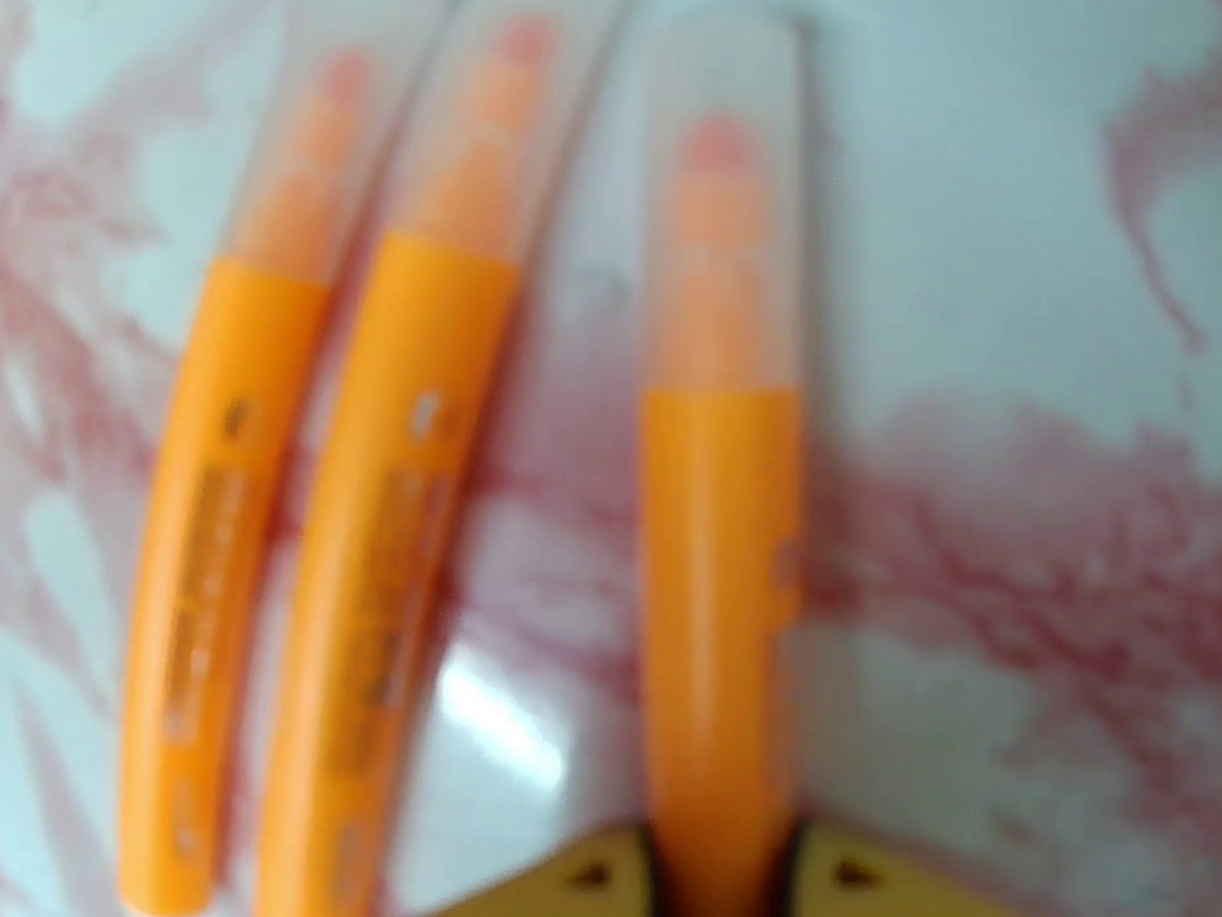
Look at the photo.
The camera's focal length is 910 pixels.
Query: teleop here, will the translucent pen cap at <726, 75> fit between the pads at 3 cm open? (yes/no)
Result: yes
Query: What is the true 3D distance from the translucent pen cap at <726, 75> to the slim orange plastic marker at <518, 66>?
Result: 2.7 cm
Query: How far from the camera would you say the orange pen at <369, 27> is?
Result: 9.4 cm
